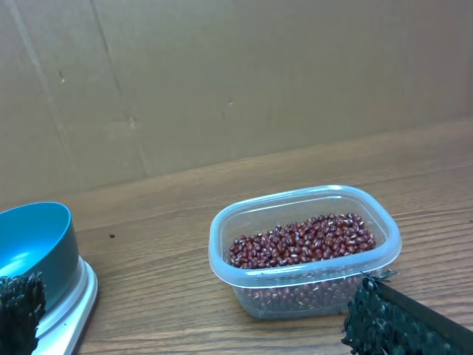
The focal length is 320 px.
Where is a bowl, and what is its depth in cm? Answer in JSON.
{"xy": [300, 290], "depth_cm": 25.4}
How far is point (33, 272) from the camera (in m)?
0.274
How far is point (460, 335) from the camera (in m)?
0.062
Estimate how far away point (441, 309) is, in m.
0.261
